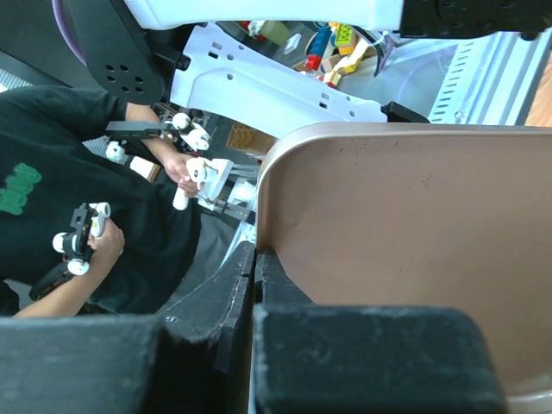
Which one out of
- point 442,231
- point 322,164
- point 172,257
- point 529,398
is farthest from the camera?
point 172,257

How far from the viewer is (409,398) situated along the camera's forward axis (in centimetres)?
2.9

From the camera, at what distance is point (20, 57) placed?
3.190m

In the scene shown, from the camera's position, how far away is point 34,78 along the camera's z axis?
3195 millimetres

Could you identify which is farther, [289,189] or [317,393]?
[289,189]

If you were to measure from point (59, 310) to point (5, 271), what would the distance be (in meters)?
0.175

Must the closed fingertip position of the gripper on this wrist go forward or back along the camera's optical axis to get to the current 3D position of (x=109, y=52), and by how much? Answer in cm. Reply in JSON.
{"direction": "forward", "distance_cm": 13.0}

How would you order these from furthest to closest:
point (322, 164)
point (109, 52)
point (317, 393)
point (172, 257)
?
point (172, 257)
point (109, 52)
point (322, 164)
point (317, 393)

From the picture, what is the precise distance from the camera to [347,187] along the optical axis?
13.7 centimetres

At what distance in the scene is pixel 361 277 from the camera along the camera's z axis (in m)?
0.163

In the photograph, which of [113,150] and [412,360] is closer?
[412,360]

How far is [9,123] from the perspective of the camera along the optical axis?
0.848 m

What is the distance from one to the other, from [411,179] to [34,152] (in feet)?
3.123

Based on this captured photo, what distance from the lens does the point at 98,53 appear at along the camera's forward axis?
0.283 metres

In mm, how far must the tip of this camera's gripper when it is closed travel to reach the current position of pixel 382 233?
51

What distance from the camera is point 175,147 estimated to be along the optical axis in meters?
0.966

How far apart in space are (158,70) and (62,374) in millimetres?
302

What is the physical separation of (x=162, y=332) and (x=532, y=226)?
0.554 feet

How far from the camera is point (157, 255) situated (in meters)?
0.971

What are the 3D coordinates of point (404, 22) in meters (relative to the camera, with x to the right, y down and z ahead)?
(0.076, -0.108, 0.216)

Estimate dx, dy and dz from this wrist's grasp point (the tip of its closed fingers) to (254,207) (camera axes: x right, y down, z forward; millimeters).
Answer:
(-45, -16, 728)

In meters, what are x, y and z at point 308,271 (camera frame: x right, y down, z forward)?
(0.014, 0.027, 0.157)

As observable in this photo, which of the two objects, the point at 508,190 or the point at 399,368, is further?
the point at 508,190

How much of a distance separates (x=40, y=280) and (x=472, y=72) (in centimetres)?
91.9

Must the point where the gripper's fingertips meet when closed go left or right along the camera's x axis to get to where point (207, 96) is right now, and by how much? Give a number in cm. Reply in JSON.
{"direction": "left", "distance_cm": 5.3}

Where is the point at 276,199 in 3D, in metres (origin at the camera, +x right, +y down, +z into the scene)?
(0.000, -0.003, 0.135)

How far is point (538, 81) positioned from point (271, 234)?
1.432 ft
